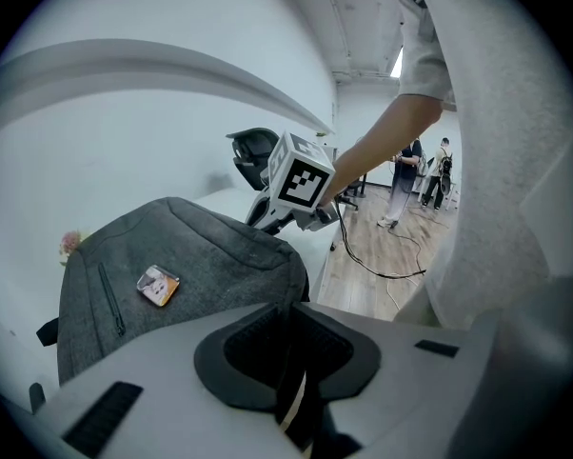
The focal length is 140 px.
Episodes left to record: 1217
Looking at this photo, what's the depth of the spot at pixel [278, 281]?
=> approximately 14.9 centimeters
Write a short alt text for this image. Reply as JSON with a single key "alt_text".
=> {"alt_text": "Wide-angle gripper view of a dark grey backpack with a small packet on it, in a white room with people in the background"}
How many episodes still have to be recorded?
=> 1217 episodes
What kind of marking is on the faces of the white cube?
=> Black and white square marker patterns
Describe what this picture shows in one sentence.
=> A gripper's camera looks at a dark grey backpack with a small orange and white packet lying on it, while a person's arm holds another gripper device nearby and people stand in the background of a white room.
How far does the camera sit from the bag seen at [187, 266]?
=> approximately 17.2 centimeters
